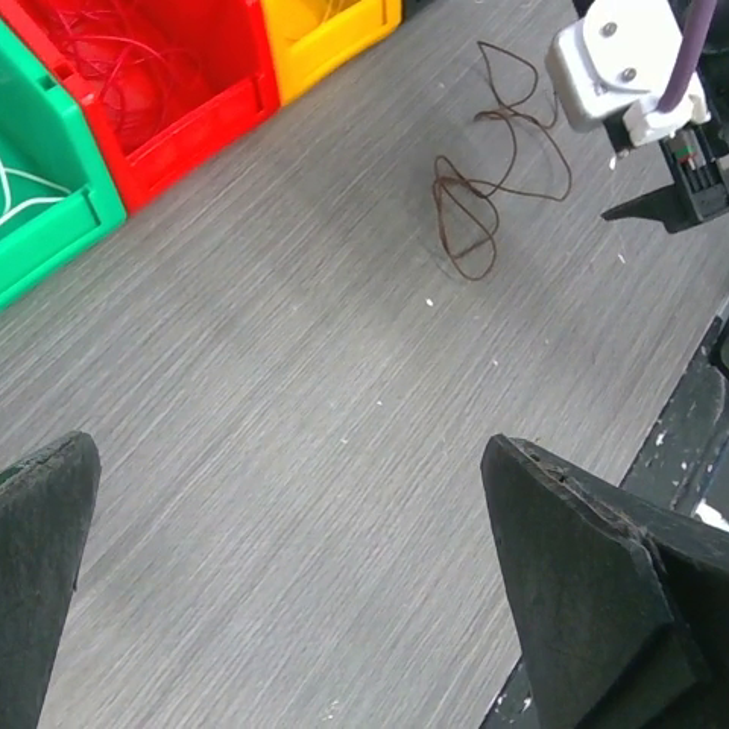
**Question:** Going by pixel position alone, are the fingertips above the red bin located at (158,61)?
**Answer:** no

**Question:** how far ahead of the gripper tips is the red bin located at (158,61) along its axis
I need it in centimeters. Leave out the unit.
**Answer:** 32.3

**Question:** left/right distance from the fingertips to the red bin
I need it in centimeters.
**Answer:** 9.1 left

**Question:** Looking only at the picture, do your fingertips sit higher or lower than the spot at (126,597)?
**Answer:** higher

